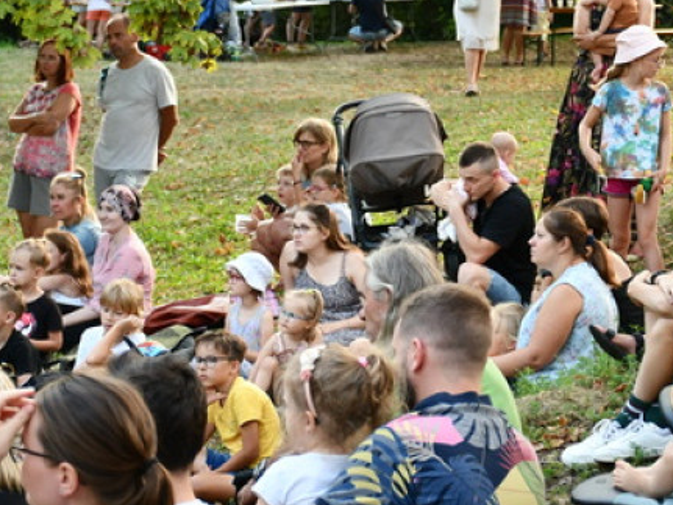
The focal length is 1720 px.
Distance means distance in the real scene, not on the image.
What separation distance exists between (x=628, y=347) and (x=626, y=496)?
2.60 meters

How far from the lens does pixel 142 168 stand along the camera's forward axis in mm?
11757

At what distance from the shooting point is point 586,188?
11.1 m

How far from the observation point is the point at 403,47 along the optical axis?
2690cm

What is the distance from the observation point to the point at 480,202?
927 centimetres

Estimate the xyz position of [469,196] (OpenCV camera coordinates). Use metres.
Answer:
(0.71, -0.30, 9.21)

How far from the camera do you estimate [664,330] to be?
6645 mm

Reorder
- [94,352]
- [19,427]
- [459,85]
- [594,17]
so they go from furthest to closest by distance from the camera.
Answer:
[459,85], [594,17], [94,352], [19,427]

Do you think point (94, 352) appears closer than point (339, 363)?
No

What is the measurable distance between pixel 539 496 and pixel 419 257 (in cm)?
218

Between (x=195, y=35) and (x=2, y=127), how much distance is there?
9299 mm

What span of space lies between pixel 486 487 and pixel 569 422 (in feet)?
9.14

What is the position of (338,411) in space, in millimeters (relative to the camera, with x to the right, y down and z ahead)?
(6, 461, 4998)

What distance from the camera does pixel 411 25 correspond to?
2983cm

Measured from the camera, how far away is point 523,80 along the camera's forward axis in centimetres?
2010

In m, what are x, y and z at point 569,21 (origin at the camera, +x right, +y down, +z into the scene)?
(3.76, -3.74, 27.55)

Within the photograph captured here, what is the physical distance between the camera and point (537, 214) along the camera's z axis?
1210 centimetres

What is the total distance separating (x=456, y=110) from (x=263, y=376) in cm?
962

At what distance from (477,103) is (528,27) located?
4.67 metres

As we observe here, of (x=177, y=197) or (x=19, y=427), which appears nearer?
(x=19, y=427)

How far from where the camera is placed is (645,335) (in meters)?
7.50

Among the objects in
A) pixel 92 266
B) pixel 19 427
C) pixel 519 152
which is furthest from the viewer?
pixel 519 152
